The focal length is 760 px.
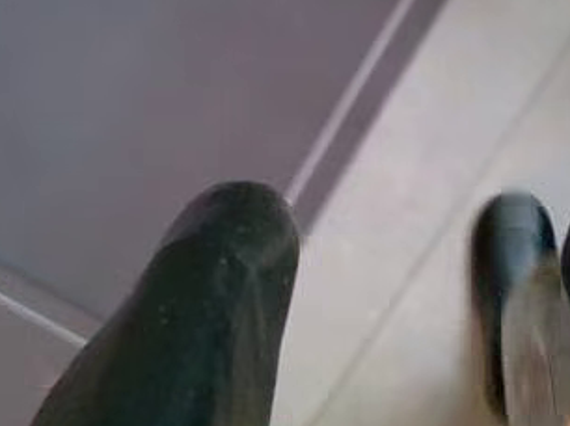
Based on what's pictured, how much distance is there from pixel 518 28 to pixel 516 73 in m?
0.037

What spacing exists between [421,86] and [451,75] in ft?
0.086

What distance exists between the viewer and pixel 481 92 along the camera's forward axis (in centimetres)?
60.9

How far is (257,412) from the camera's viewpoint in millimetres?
77

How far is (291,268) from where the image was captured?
9.6 cm

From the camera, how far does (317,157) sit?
0.636 metres

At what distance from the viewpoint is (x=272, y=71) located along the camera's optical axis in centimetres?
63.4

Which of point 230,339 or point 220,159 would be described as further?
point 220,159

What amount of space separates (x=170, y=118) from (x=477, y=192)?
0.868 ft

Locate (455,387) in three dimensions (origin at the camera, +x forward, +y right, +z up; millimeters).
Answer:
(643, 146, -149)

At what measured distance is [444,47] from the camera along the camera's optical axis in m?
0.609

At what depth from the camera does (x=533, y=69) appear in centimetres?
60.1

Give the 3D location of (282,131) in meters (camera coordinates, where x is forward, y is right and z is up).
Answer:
(0.639, -0.001, 0.069)

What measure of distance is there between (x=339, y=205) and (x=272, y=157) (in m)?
0.069

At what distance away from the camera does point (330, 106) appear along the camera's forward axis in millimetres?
630

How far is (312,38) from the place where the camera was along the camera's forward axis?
62.6 centimetres

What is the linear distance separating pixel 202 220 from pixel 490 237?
21.71 inches

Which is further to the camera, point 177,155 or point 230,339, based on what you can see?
point 177,155

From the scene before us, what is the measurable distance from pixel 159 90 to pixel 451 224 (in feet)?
0.883

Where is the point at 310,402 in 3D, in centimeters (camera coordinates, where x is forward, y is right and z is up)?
(66.1, 2.3, -16.2)
